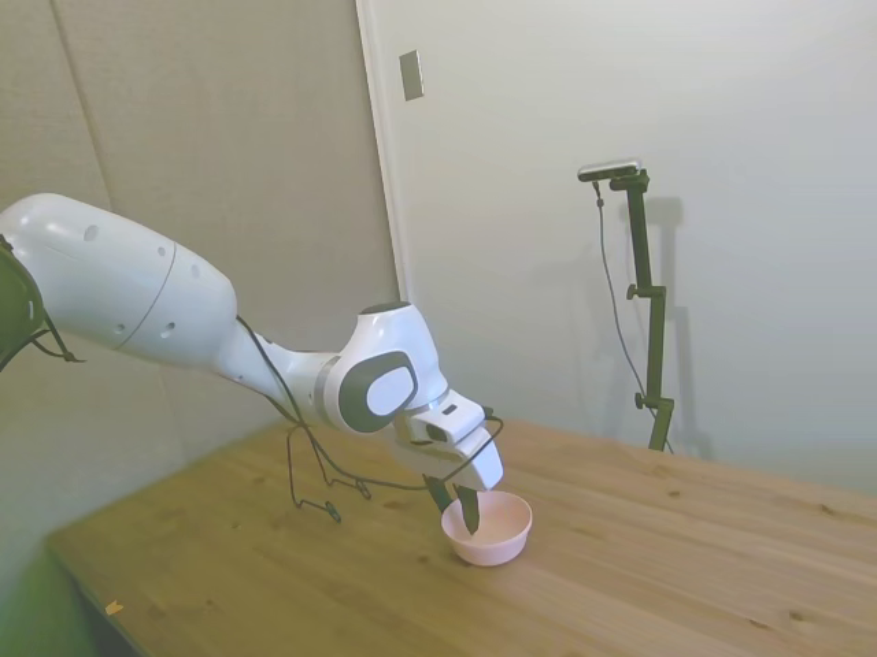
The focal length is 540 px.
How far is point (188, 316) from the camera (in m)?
0.460
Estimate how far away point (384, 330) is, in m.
0.643
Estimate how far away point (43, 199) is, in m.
0.412
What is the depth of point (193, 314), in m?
0.463
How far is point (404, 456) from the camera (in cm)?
78.0
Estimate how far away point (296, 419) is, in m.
0.680
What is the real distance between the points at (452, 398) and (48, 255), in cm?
45.6
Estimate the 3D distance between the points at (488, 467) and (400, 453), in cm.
16.7
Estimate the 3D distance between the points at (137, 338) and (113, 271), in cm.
6.0
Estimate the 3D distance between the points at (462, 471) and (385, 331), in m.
0.208
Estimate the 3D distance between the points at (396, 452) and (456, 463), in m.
0.132
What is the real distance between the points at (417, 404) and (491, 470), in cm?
12.3
